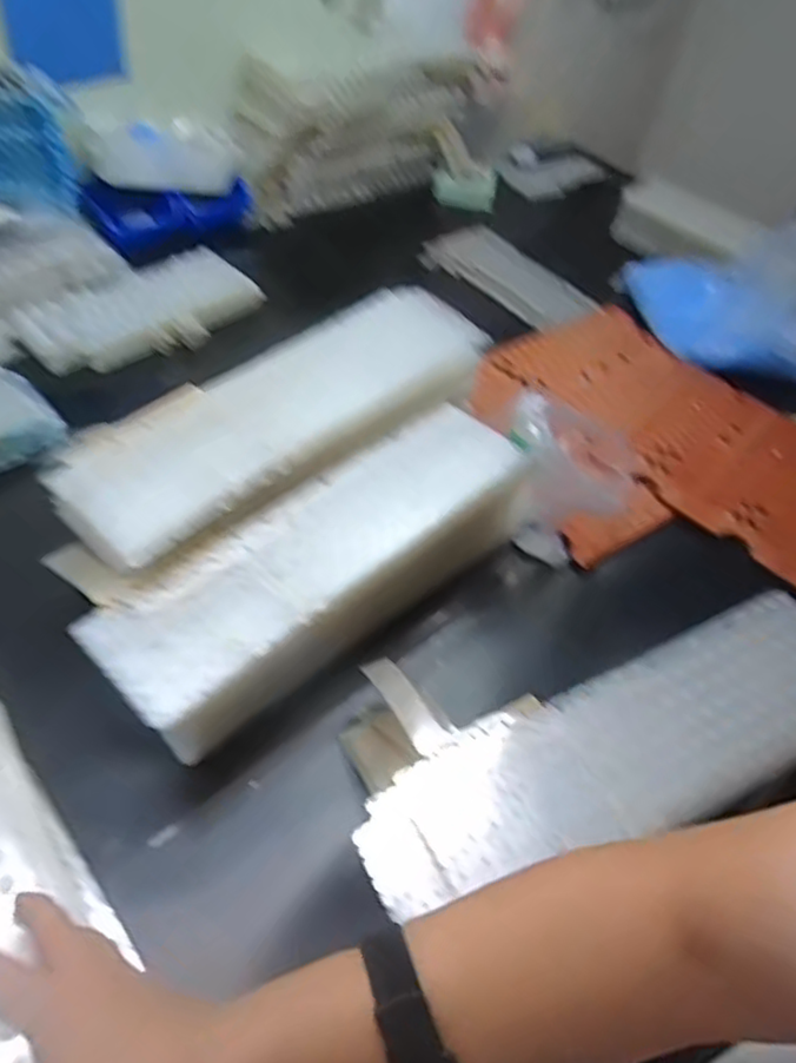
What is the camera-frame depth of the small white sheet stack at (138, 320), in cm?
100.3
